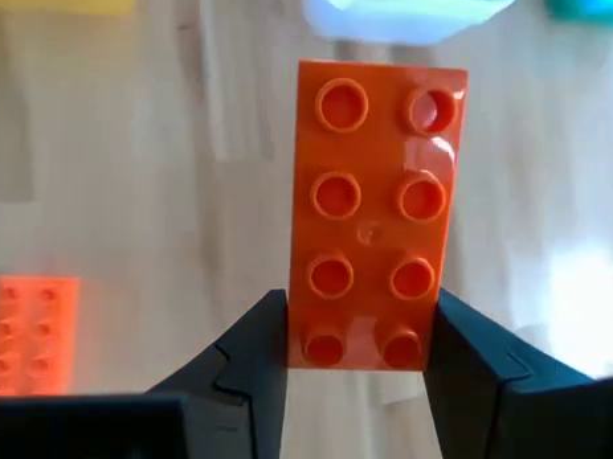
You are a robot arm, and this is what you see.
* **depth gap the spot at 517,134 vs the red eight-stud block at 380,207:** 262 millimeters
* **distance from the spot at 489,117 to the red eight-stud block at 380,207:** 297 millimeters
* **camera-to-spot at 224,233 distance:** 254 millimeters
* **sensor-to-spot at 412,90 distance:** 81 millimeters
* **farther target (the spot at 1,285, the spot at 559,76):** the spot at 559,76
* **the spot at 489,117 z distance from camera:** 338 millimeters
